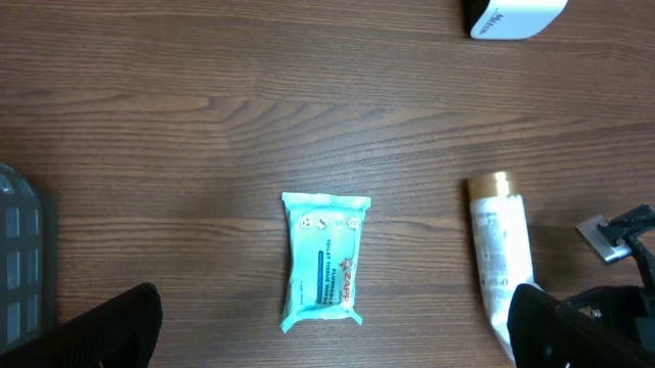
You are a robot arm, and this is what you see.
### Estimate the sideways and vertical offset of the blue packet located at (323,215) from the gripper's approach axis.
The gripper should go 0.2 in left and 3.7 in down.

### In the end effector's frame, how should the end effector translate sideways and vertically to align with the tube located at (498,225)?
In the gripper frame, pointing the fingers straight at the tube located at (498,225) calls for a shift of 6.5 in right and 4.2 in down.

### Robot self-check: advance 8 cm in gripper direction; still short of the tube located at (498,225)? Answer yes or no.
Yes.

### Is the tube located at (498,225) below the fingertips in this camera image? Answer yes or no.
No.

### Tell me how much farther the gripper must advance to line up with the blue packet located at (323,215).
8.0 in ahead.

